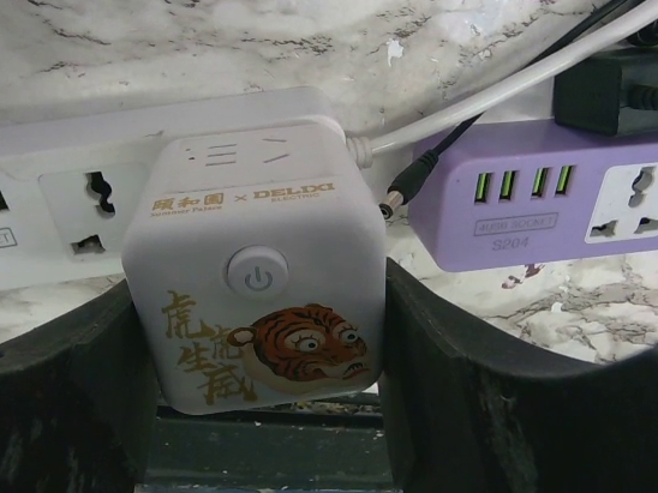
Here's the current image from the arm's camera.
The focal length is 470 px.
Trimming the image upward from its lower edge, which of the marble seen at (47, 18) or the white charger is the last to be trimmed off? the marble
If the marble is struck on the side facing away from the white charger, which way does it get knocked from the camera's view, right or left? right
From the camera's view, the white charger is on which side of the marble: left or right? right
